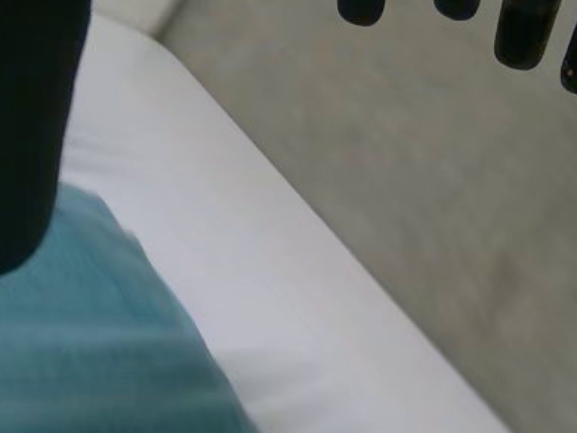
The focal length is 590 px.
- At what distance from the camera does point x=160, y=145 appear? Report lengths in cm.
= 58.1
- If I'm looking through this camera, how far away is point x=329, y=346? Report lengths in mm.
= 470
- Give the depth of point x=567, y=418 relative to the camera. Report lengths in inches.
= 20.8
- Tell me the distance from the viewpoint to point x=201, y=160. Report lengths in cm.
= 61.8
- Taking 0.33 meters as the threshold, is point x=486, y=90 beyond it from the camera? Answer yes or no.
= yes
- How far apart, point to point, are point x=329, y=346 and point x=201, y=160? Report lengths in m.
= 0.252
